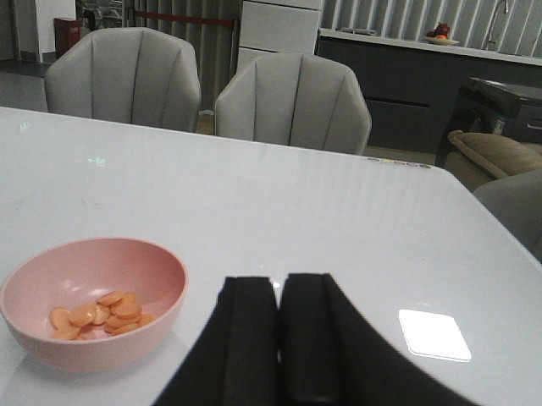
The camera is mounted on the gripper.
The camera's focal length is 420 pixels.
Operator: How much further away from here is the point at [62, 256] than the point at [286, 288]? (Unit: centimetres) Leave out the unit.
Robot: 25.8
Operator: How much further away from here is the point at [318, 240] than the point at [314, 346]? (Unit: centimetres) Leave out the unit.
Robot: 47.5
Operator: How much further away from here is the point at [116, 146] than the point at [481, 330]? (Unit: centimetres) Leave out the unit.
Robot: 36.0
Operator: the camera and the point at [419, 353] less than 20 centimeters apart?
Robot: no
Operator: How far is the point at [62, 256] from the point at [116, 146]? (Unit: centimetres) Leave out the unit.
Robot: 46.4
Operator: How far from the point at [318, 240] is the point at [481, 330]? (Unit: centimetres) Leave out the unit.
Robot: 21.2
